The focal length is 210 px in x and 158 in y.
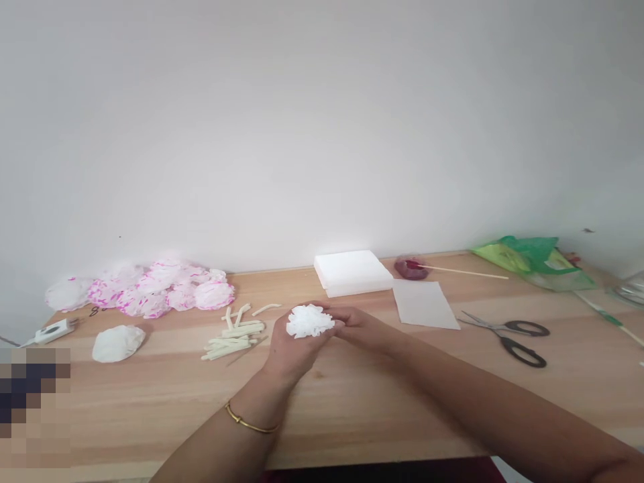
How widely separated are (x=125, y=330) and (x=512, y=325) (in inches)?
27.14

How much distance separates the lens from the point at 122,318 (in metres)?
0.398

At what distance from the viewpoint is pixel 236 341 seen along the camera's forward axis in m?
0.356

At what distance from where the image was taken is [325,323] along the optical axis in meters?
0.270

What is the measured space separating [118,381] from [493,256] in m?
0.829

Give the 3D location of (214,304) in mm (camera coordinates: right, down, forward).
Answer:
(-224, 176, 407)

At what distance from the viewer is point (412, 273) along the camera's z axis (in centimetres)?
52.3

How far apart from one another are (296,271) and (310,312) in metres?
0.263

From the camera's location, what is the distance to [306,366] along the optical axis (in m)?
0.265

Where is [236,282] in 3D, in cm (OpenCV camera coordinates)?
(-20.7, 13.5, 48.6)

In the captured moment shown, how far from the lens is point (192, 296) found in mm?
409

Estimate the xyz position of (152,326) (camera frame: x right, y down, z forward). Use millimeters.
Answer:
(-359, 243, 385)

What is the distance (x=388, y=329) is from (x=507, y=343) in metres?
0.232

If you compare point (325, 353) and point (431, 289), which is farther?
point (431, 289)

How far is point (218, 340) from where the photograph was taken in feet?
1.167

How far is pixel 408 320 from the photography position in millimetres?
438

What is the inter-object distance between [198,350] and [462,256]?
648mm

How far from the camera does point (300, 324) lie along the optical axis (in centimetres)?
26.9

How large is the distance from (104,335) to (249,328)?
0.265 metres
